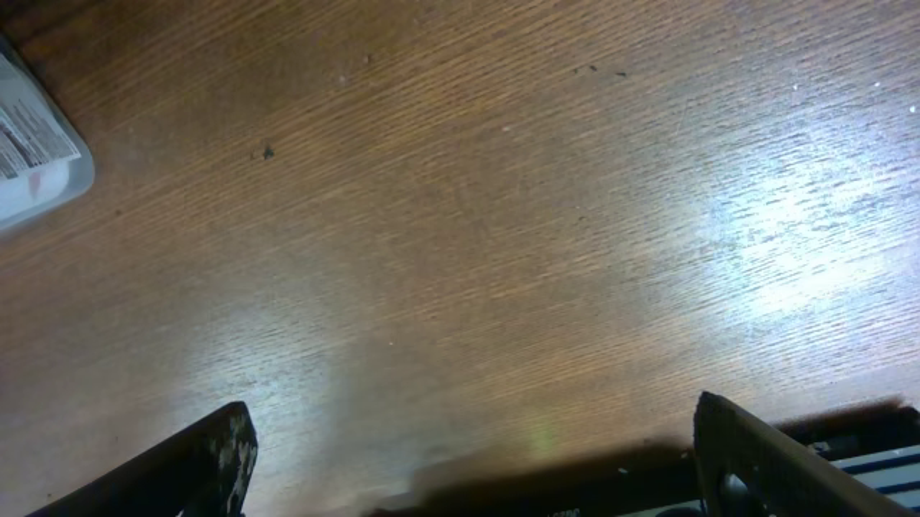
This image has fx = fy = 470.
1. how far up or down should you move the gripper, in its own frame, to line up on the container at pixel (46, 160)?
Up by 1.1 inches
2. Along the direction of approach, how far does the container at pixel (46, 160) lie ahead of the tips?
Approx. 4.5 inches
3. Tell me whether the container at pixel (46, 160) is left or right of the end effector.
Left
